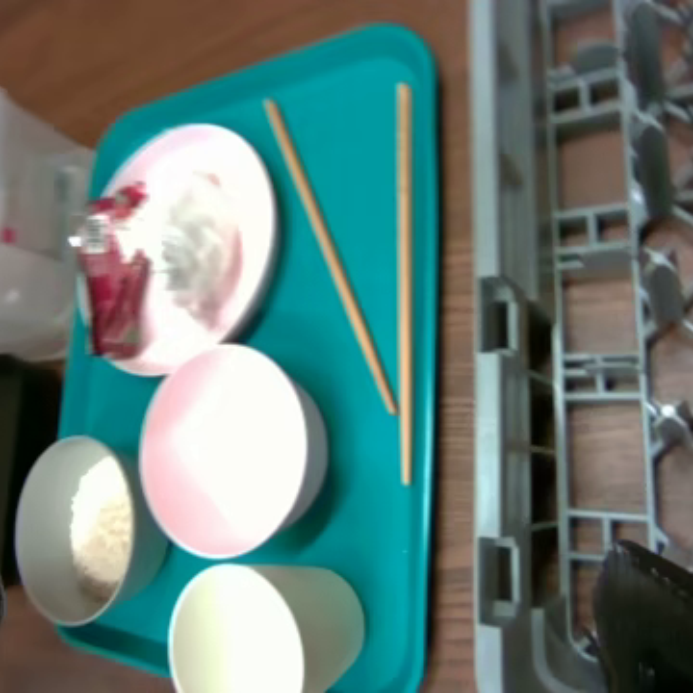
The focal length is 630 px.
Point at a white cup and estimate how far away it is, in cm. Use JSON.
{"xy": [268, 618], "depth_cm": 28.7}
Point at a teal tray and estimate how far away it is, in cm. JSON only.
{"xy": [362, 532], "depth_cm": 34.9}
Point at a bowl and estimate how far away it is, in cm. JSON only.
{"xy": [233, 430], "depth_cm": 39.7}
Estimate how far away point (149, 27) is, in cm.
54.8
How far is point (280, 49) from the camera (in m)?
0.456
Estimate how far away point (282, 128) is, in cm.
42.9
